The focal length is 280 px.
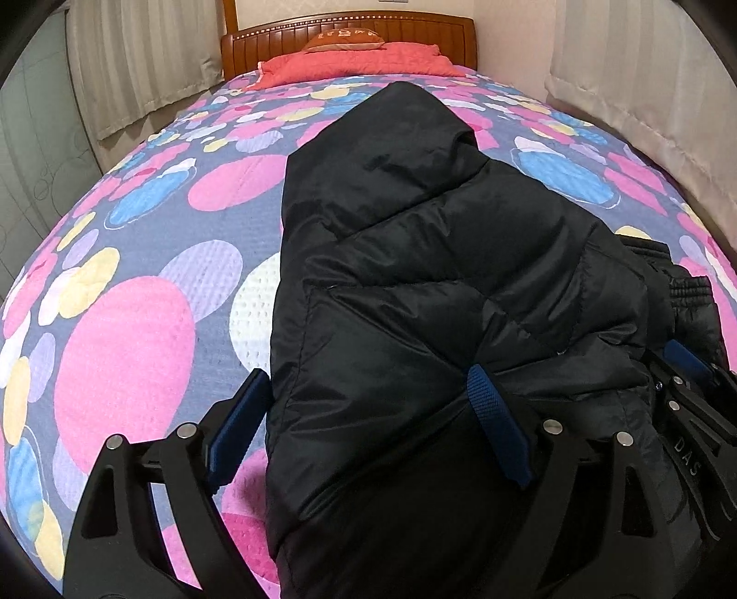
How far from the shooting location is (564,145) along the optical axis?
358mm

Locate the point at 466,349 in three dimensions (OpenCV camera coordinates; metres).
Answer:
(0.037, 0.020, 0.102)

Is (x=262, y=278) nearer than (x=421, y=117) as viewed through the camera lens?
No

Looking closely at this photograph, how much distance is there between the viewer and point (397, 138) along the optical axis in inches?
3.81

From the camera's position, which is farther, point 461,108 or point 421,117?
point 461,108

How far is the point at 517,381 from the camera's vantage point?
103mm

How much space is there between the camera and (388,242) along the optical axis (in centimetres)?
9.6

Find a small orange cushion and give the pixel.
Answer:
(346, 38)

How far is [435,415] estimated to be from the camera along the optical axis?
0.10m

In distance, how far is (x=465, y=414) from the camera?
99 millimetres

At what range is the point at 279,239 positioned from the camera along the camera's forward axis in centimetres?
20.9

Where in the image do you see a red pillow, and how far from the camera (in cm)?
(359, 62), 86.8 cm

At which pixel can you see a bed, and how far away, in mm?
[137, 286], 181 mm

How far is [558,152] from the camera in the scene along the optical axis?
1.070ft

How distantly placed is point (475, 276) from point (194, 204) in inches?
11.55

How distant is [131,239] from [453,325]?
1.076 feet

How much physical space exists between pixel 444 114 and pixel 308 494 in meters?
0.15

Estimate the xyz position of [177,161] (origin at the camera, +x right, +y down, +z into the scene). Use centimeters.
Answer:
(-34.4, -24.1, 37.5)

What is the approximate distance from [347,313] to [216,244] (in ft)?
0.57

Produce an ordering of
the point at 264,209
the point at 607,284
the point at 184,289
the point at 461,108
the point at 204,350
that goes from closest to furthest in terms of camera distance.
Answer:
the point at 607,284 < the point at 204,350 < the point at 184,289 < the point at 264,209 < the point at 461,108
